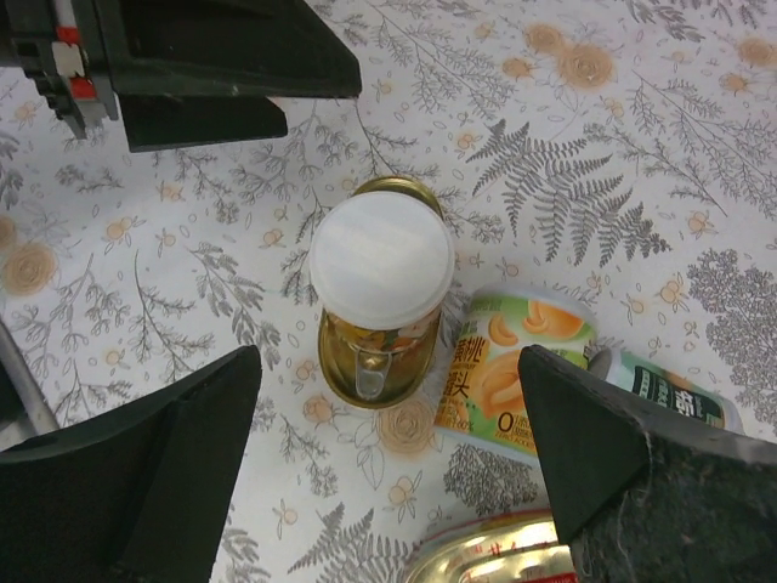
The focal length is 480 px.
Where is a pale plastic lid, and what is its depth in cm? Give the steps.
Position in the image: (381, 248)
Edge pixels: (310, 261), (454, 261)
Apparent size = 454 − 310 = 144 px
Real size ≈ 6.4 cm
Depth = focal length × real size / apparent size = 480 × 6.4 / 144 = 21.3 cm
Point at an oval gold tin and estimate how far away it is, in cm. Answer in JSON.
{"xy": [511, 547], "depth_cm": 24.5}
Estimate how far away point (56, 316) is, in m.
0.324
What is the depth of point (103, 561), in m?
0.071
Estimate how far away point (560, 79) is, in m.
0.374
